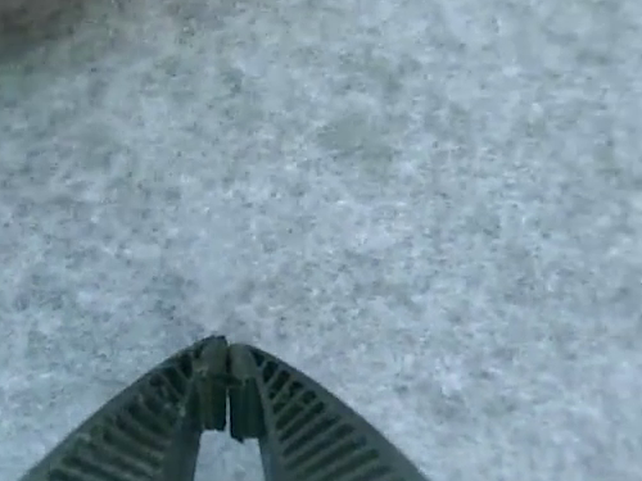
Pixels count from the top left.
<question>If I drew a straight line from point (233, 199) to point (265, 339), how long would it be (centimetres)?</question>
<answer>3.6 cm.</answer>
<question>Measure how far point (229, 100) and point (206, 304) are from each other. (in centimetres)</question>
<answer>5.3 cm.</answer>
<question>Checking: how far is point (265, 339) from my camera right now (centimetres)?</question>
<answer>13.9 cm.</answer>
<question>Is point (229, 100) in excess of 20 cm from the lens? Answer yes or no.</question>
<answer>No.</answer>
